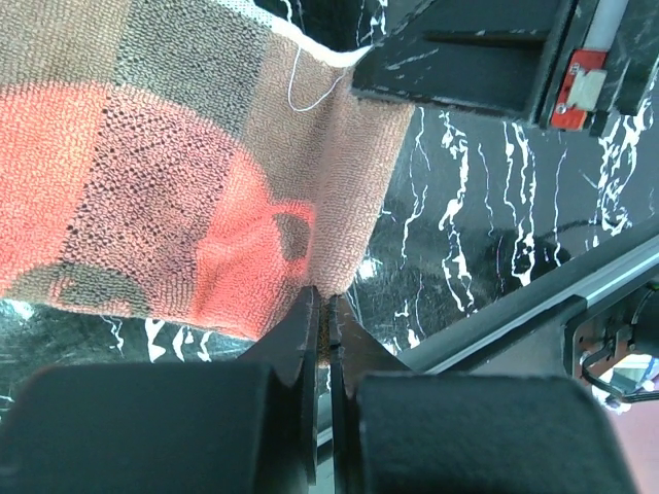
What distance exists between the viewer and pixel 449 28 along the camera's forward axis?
0.13 m

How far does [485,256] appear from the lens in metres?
0.27

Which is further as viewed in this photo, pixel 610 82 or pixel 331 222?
pixel 331 222

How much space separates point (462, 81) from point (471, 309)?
0.18m

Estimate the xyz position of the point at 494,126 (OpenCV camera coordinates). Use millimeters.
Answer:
(100, -77, 245)

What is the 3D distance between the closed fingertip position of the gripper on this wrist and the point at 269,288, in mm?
29

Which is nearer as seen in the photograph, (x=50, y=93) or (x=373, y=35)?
(x=50, y=93)

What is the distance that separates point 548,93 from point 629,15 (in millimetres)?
23

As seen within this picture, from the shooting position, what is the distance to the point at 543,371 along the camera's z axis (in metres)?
0.33

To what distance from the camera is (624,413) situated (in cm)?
40.6

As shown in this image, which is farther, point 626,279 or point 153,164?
point 626,279

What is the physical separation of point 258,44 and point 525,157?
190 mm

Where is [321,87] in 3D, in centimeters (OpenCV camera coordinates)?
(-0.4, -7.0, 17.3)

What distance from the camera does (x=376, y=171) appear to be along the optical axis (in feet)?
0.50

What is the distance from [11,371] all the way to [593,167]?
1.222 ft

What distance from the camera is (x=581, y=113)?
10.8 cm

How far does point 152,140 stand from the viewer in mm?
154

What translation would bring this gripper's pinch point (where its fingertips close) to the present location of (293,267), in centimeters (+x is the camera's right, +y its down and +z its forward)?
(-1.3, -1.3, 1.8)

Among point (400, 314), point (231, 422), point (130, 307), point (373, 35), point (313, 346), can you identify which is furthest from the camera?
point (400, 314)

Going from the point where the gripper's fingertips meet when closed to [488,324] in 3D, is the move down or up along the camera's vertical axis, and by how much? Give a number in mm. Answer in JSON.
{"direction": "down", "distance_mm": 34}

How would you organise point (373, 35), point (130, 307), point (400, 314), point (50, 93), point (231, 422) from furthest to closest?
point (400, 314) > point (373, 35) > point (130, 307) > point (50, 93) > point (231, 422)

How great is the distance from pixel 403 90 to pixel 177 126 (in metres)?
0.09

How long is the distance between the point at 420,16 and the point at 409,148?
0.08 m

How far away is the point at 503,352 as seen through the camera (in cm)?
29.7

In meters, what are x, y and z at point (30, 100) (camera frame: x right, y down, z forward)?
(-0.102, -0.051, 0.135)

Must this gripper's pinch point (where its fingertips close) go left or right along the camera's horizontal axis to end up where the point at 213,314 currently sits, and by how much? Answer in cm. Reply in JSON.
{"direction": "left", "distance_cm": 4.7}

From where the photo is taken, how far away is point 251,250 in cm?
17.4
